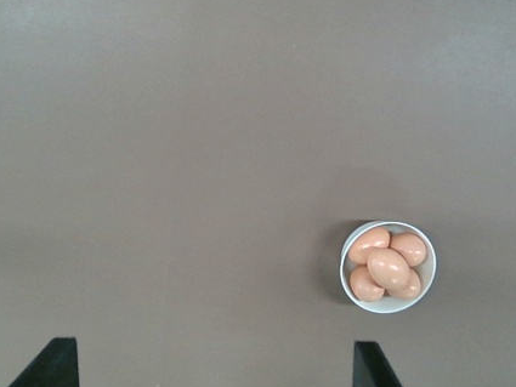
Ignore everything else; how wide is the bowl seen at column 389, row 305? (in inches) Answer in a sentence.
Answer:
The true width of the bowl seen at column 389, row 305 is 4.6 inches.
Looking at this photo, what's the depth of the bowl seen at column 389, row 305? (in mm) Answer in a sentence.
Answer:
The depth of the bowl seen at column 389, row 305 is 585 millimetres.
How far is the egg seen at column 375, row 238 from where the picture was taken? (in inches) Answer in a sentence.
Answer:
The range from the camera to the egg seen at column 375, row 238 is 22.7 inches.
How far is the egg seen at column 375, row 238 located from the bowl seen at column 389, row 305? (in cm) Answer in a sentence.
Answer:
From the egg seen at column 375, row 238 to the bowl seen at column 389, row 305 it is 8.7 centimetres.
